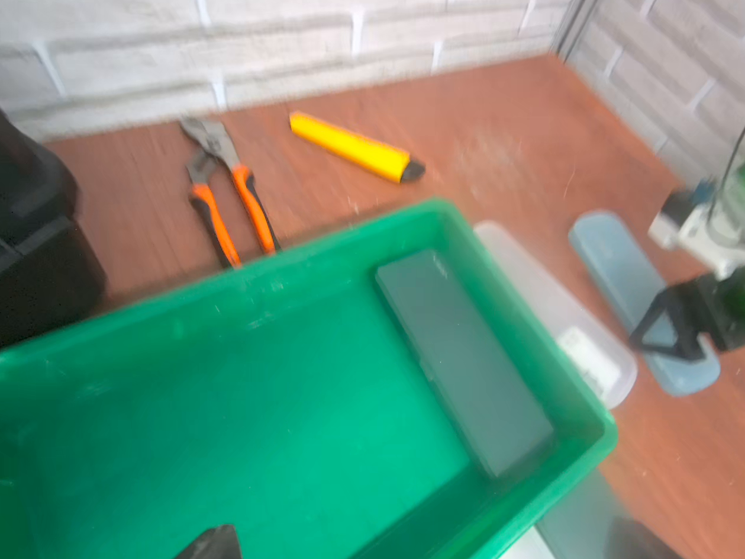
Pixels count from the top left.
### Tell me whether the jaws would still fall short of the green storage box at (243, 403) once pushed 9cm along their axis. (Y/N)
Y

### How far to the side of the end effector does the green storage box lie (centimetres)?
From here, 13.8cm to the left.

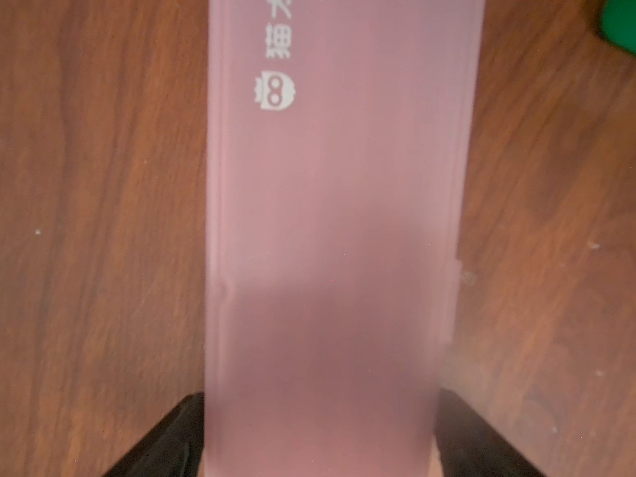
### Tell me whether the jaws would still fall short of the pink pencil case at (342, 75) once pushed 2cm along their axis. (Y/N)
Y

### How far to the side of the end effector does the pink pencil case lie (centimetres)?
From here, 0.6cm to the right.

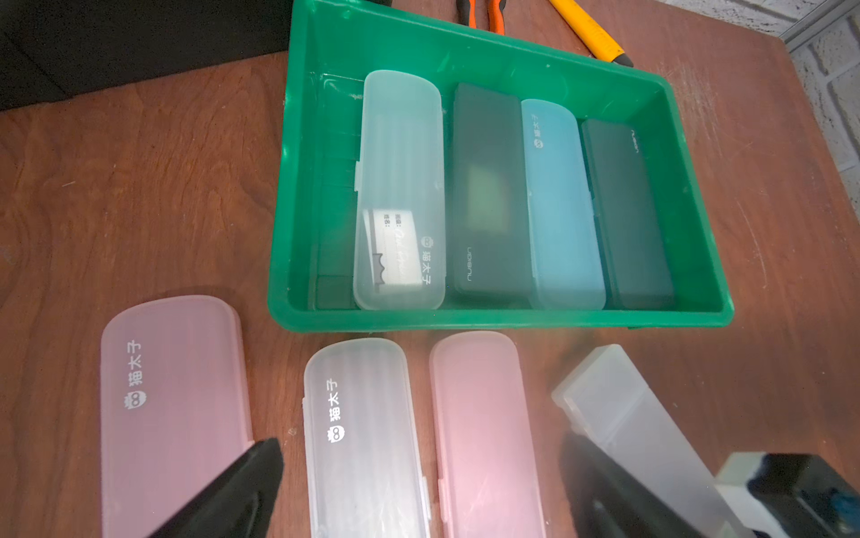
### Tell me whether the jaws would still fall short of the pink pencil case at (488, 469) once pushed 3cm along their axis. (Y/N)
Y

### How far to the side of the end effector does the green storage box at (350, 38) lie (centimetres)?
From here, 6.2cm to the left.

